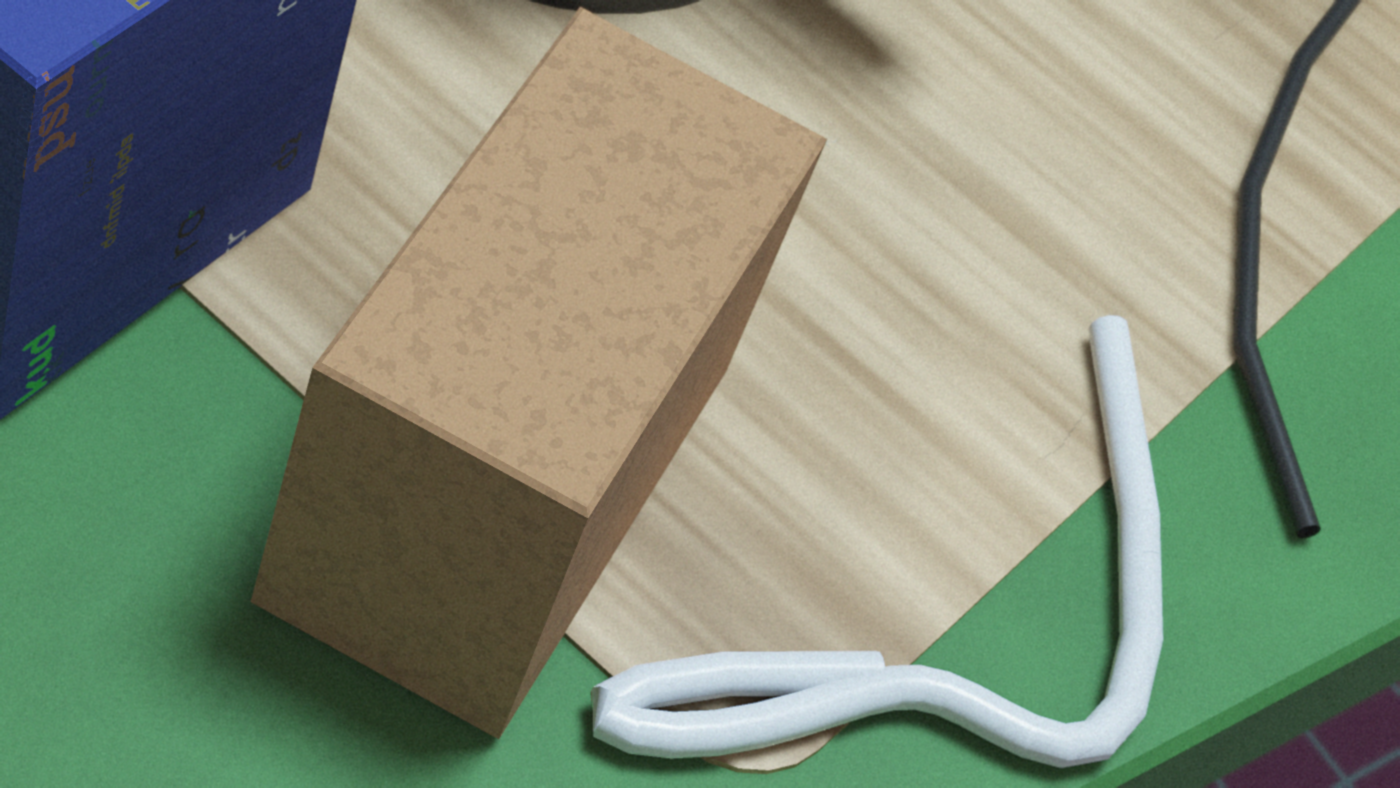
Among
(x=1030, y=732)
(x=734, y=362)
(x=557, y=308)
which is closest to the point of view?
(x=557, y=308)

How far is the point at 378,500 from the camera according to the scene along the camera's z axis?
409 mm

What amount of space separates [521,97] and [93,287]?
66 mm

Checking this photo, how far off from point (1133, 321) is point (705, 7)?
8.8cm

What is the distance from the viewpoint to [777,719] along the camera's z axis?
1.450 ft

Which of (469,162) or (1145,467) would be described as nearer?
(469,162)

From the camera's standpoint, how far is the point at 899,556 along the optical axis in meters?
0.472

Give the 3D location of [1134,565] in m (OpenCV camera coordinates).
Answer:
(0.065, 0.026, 0.475)

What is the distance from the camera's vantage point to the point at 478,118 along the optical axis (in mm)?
502

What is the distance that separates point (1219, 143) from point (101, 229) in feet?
0.666

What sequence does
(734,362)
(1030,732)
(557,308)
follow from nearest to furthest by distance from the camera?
(557,308), (1030,732), (734,362)

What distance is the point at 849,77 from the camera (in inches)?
20.77

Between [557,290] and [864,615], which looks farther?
[864,615]

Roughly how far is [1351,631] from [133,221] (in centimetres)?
19.4

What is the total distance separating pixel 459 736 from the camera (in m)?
0.436

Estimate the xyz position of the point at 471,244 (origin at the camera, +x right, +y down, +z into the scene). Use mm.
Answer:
(-30, -19, 412)

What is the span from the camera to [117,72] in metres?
0.403

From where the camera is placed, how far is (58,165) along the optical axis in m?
0.407

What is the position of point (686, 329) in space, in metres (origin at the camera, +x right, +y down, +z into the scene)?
(-0.002, -0.008, 0.413)

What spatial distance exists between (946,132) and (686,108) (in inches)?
3.92

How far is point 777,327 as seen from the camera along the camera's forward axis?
0.492 m

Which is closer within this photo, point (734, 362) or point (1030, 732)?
point (1030, 732)

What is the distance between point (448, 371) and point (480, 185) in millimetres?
31
